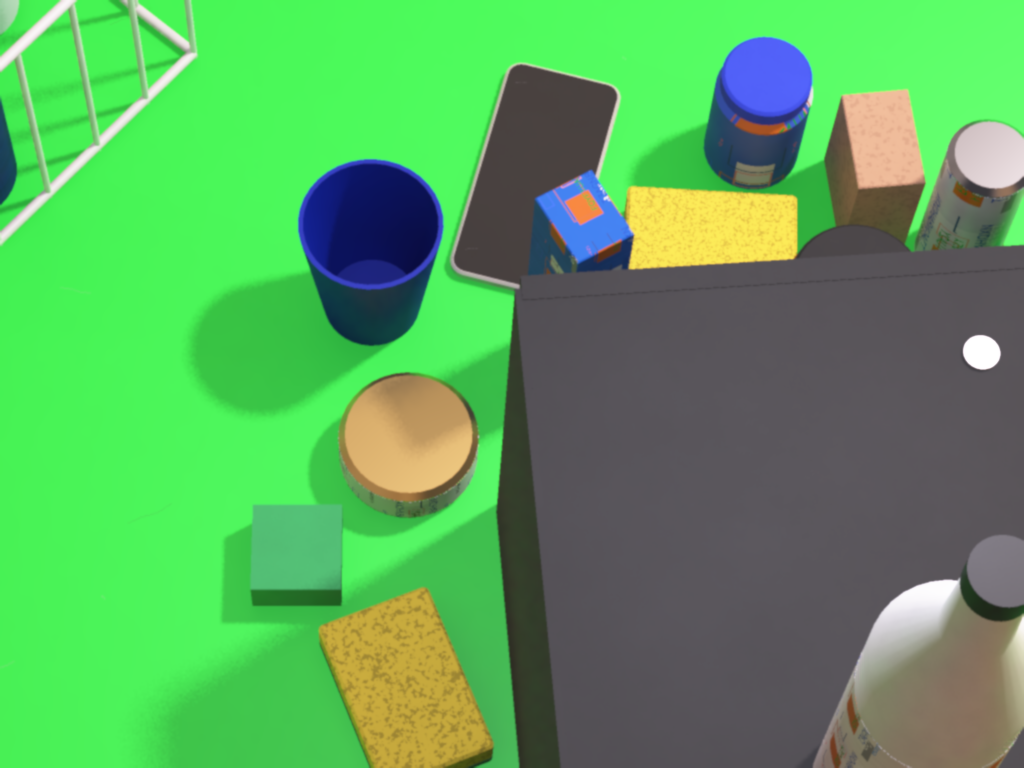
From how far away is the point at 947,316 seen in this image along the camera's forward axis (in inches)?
61.03

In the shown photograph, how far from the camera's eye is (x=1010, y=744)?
129.2cm

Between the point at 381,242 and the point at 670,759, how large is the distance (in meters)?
0.53

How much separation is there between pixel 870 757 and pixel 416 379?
581 mm

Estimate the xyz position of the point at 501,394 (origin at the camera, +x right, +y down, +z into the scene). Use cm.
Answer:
(-0.7, 0.7, 186.8)

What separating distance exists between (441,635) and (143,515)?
0.20 metres

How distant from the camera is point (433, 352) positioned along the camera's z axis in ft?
6.16

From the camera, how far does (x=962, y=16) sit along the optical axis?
6.528 ft

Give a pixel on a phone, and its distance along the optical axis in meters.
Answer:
(528, 163), 1.925 meters

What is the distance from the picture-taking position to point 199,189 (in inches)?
75.52

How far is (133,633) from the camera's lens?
1.80 m

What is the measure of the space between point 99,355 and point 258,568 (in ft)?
0.61

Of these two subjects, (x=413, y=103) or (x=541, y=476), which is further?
(x=413, y=103)

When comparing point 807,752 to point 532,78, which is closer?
point 807,752

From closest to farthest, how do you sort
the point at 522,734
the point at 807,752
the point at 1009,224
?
the point at 807,752 < the point at 522,734 < the point at 1009,224

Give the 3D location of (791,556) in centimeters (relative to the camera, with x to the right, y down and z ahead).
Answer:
(13.9, 8.6, 149.4)

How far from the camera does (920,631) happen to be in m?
1.24

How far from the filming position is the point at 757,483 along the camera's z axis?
1.51 m

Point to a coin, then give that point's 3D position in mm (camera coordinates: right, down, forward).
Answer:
(981, 353), at (240, -16, 1540)
